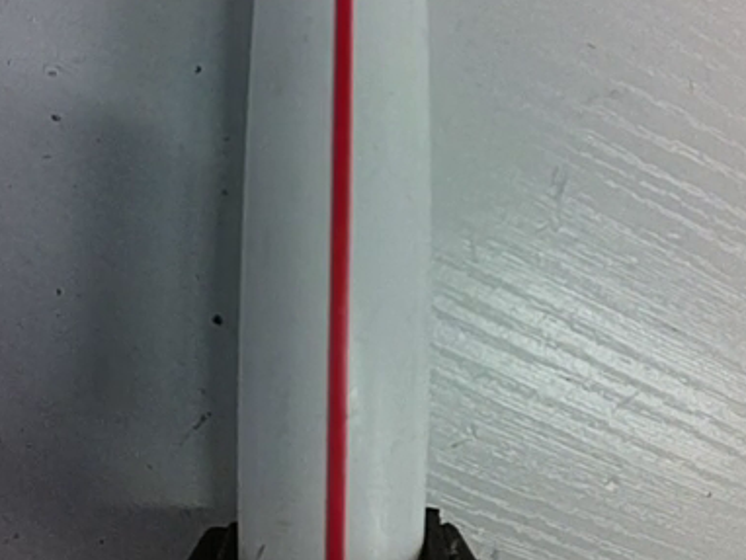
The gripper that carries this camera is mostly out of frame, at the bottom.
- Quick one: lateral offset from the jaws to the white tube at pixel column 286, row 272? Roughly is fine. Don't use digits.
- seven millimetres left
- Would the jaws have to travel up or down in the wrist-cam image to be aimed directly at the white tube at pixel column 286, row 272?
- up
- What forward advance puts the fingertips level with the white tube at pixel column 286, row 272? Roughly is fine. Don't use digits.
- fifteen millimetres
